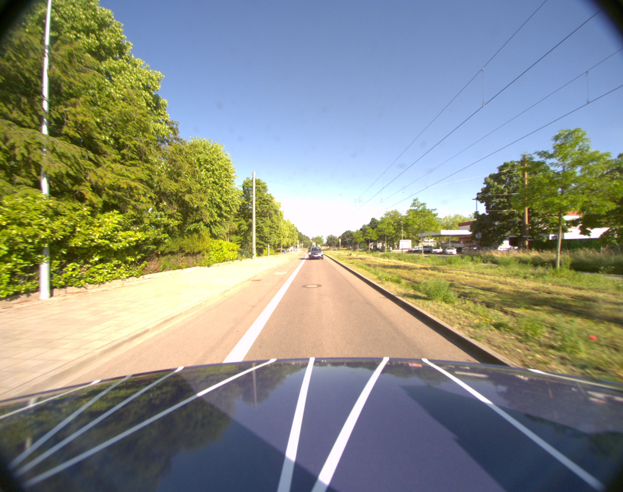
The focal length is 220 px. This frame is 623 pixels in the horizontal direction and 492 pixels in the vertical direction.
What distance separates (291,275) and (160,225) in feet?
23.0

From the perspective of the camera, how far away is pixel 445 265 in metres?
16.1

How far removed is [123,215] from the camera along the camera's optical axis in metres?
8.49

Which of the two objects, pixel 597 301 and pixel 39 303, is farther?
pixel 597 301

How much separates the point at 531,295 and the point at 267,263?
1787cm

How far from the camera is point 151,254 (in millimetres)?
9965

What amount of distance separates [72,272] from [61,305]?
114 centimetres

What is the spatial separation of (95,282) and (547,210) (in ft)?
57.9

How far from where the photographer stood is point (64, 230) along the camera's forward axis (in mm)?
6010

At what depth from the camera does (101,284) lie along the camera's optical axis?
7.71 meters

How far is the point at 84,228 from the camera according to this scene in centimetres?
663

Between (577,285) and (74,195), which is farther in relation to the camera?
(577,285)

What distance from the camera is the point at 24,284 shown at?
18.7ft

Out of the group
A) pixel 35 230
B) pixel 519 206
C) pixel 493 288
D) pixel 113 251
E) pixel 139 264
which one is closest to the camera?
pixel 35 230

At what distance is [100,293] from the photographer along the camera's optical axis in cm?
732

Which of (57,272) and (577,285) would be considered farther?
(577,285)

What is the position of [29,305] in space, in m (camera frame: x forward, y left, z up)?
(5.80, 7.50, -1.50)

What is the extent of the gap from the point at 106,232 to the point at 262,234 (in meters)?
24.3

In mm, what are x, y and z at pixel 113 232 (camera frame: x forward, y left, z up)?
(7504, 6837, 543)

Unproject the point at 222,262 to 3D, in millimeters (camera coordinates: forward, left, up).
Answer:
(17637, 7284, -1143)

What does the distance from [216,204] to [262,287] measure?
586 inches

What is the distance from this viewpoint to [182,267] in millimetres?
12406

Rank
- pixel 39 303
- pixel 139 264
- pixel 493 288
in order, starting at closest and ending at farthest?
pixel 39 303 < pixel 493 288 < pixel 139 264
